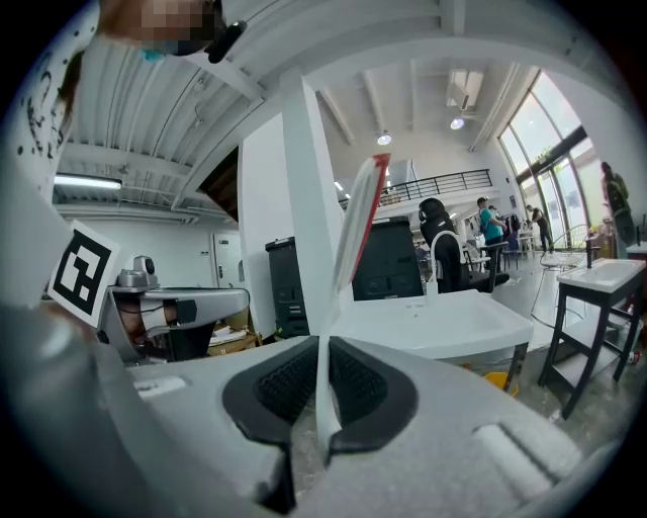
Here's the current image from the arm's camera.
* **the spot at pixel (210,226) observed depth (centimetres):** 342
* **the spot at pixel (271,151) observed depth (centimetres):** 170
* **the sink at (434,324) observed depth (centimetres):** 47
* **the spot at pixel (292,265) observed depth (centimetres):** 124
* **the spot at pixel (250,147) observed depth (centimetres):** 143
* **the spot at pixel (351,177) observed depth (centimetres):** 573
